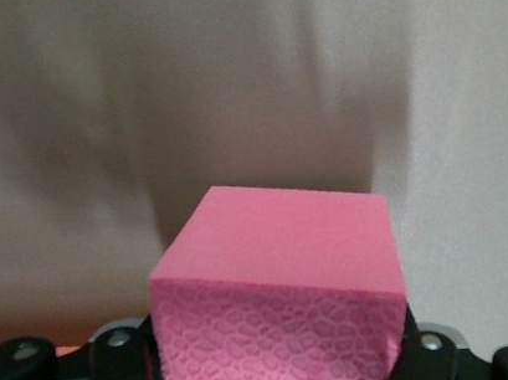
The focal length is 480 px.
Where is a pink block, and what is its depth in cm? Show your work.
Pixel: (278, 294)
Edges: (152, 304), (405, 304)
Size in the image = 405 - 152 = 253 px
Real size ≈ 5.8 cm
Distance = focal length × real size / size in the image = 480 × 5.8 / 253 = 11.0 cm
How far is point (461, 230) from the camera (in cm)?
18.2
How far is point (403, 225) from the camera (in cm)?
17.9
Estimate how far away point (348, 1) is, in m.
0.153
